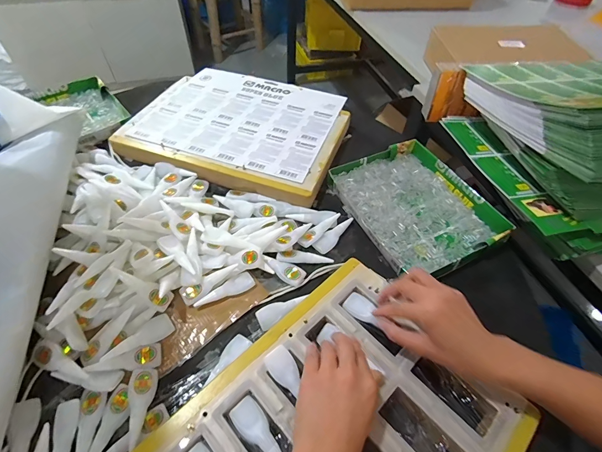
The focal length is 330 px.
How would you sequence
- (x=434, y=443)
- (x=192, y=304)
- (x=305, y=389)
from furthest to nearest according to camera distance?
(x=192, y=304), (x=434, y=443), (x=305, y=389)

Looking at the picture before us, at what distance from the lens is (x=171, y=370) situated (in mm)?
408

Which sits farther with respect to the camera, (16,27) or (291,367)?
(16,27)

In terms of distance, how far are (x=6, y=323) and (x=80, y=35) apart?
7.337ft

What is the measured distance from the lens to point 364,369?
33.0cm

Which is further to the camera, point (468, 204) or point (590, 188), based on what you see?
point (468, 204)

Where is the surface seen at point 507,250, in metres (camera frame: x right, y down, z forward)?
(0.319, 0.037, 0.508)

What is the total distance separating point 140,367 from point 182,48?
2.307 m

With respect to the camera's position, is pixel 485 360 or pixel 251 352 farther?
pixel 251 352

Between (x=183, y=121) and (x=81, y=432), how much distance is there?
1.772ft

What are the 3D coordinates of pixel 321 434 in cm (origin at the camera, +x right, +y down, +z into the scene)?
(1.7, 17.6, 27.9)

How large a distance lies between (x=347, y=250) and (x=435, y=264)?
0.453 feet

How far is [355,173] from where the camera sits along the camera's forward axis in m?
0.618

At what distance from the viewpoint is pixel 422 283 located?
38.0 cm

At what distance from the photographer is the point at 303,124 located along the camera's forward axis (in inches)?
26.55

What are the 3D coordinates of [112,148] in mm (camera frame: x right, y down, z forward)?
(-372, -153, 638)

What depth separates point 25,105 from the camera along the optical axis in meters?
0.514

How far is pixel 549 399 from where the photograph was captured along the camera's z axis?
1.057 ft

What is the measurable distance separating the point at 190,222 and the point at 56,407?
10.70 inches

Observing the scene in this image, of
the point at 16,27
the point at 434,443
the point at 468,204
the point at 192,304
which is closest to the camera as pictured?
the point at 434,443

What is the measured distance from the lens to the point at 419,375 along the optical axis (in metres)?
0.384

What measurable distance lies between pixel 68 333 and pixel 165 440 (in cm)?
17.8

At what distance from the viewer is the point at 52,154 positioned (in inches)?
21.01
